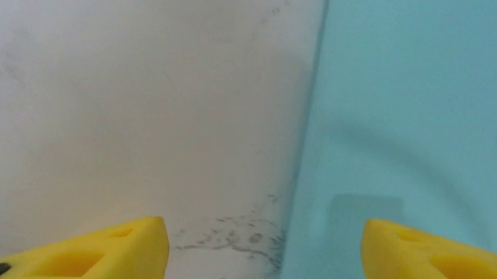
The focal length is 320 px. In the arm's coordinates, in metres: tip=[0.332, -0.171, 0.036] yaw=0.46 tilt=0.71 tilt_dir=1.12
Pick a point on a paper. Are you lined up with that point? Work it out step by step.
Paper: pixel (410, 103)
Where the gripper would land if lowered straight down: (225, 210)
Offset right in the picture ≈ 0.080 m
Offset up in the picture ≈ 0.038 m
Picture right, in the arm's axes = (cos(yaw), sin(yaw)) = (cos(0.46), sin(0.46)) = (0.896, 0.444)
Picture up, in the arm's axes = (-sin(yaw), cos(yaw)) = (-0.444, 0.896)
Move = offset right × picture right + offset up × picture up = 0.080 × (0.896, 0.444) + 0.038 × (-0.444, 0.896) = (0.055, 0.070) m
Goal = tip + move = (0.332, -0.171) + (0.055, 0.070) = (0.387, -0.101) m
Length of the move = √(0.055² + 0.070²) = 0.089 m
Lined up (within 0.02 m)? 0.089 ≥ 0.02, so no
